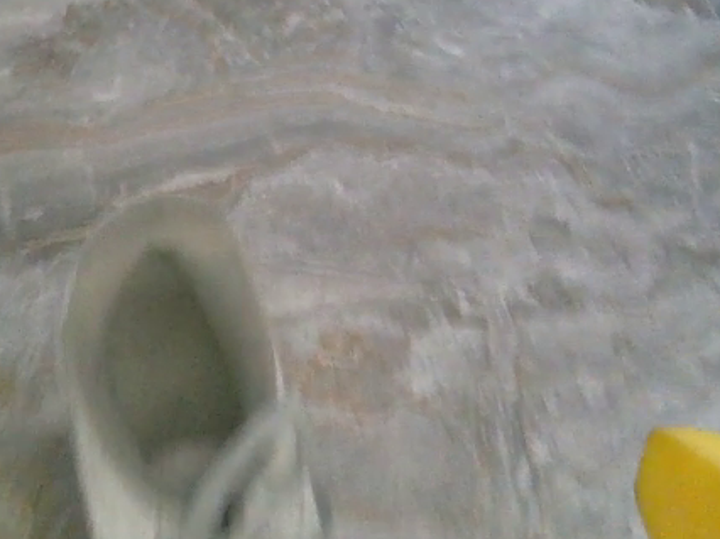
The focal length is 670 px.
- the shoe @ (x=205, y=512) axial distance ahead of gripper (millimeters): 66
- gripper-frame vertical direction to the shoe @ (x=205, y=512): down
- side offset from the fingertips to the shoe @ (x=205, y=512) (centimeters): 3 to the left
